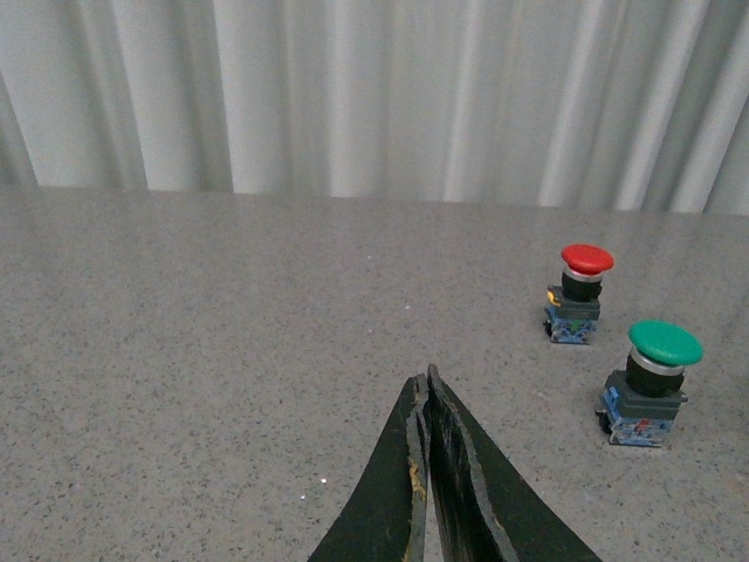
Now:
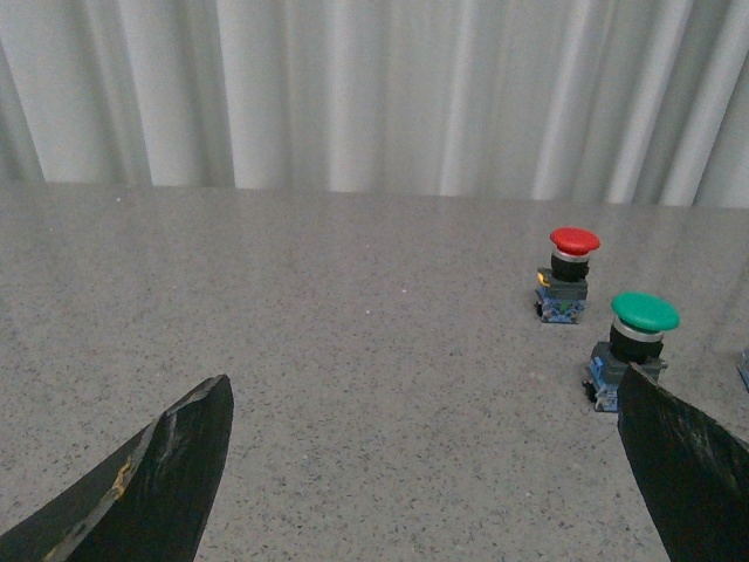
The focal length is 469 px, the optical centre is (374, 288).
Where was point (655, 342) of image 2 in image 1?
[676, 375]
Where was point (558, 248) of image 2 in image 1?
[570, 267]
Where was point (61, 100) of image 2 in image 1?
[54, 102]
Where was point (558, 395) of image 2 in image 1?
[570, 425]
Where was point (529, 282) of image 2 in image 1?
[537, 298]
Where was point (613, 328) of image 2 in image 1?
[631, 358]
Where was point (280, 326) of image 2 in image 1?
[278, 346]
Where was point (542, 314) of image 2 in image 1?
[552, 334]
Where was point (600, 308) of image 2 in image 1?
[612, 327]
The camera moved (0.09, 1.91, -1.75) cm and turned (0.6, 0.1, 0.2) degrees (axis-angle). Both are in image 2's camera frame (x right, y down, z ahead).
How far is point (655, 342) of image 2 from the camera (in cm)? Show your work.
Match in image 1: (676, 375)
Lens distortion: small
Corrected for the turn = (676, 375) rotated by (-0.6, -0.1, -0.2) degrees = (676, 379)
Shift in y = 379 - 342 = 37 px
Pixels from centre = 379 - 288 = 91 px
Depth = (focal length · move down - pixels from centre · move ahead) / shift = (469 · 1.91 - 91 · (-1.75)) / 37 = (895.79 - (-159.25)) / 37 = 1055.04 / 37 = 28.5 cm
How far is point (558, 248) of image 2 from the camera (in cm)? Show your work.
Match in image 1: (570, 267)
Lens distortion: small
Corrected for the turn = (570, 267) rotated by (-0.6, -0.1, -0.2) degrees = (569, 271)
Shift in y = 271 - 248 = 23 px
Pixels from centre = 271 - 288 = -17 px
Depth = (focal length · move down - pixels from centre · move ahead) / shift = (469 · 1.91 - (-17) · (-1.75)) / 23 = (895.79 - 29.75) / 23 = 866.04 / 23 = 37.7 cm
